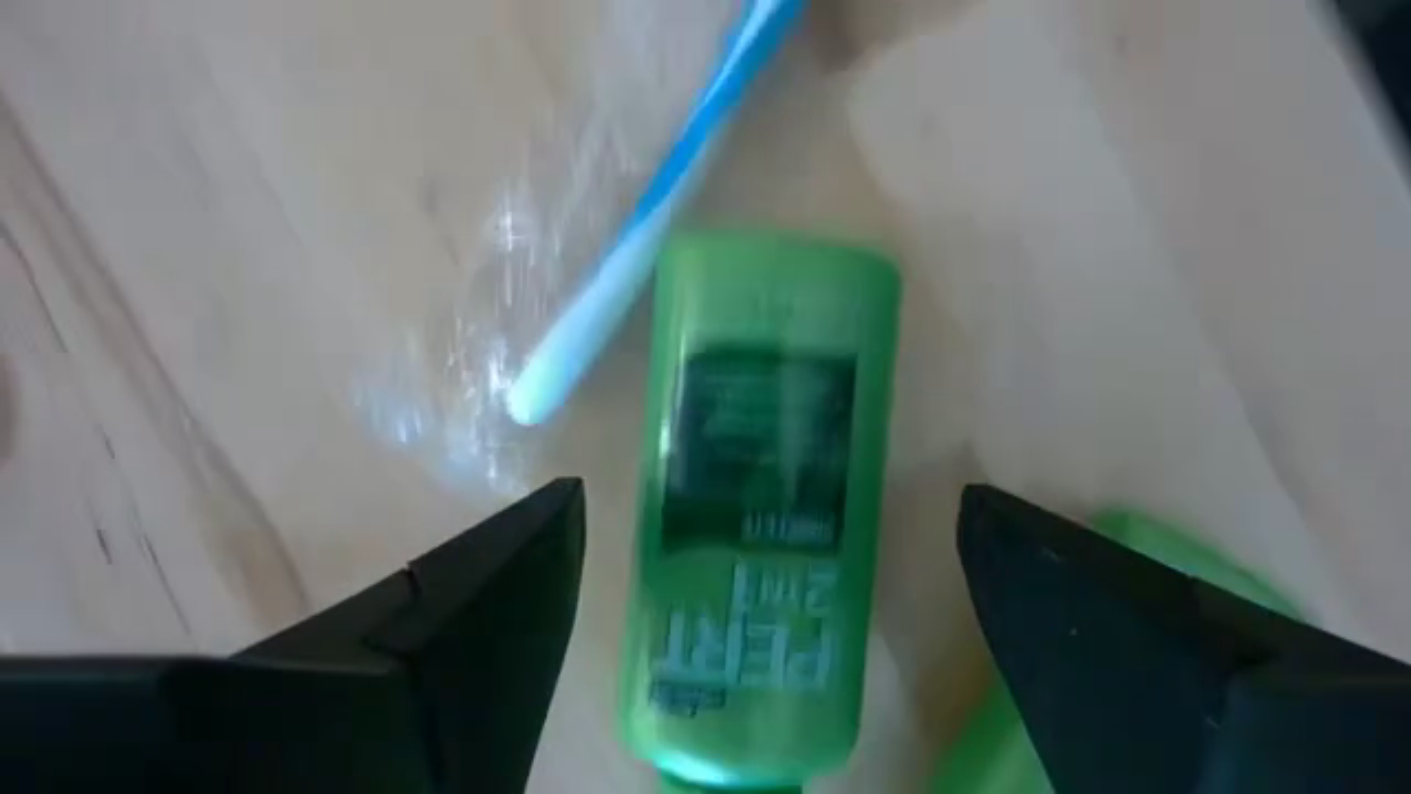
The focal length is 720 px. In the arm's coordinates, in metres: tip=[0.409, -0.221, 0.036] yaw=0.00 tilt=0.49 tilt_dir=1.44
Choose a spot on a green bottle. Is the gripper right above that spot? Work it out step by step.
Green bottle: pixel (759, 530)
Spot straight below the gripper: (776, 528)
Gap right in the picture ≈ -0.004 m
Gap up in the picture ≈ 0.000 m
Picture right, in the arm's axes = (cos(yaw), sin(yaw)) = (cos(0.00), sin(0.00)) = (1.000, 0.000)
Picture up, in the arm's axes = (-sin(yaw), cos(yaw)) = (0.000, 1.000)
Move = gap right × picture right + gap up × picture up = -0.004 × (1.000, 0.000) + 0.000 × (0.000, 1.000) = (-0.004, 0.000) m
Goal = tip + move = (0.409, -0.221) + (-0.004, 0.000) = (0.405, -0.221) m
Distance to move = √((-0.004)² + 0.000²) = 0.004 m
Lined up (within 0.02 m)? 0.004 < 0.02, so yes
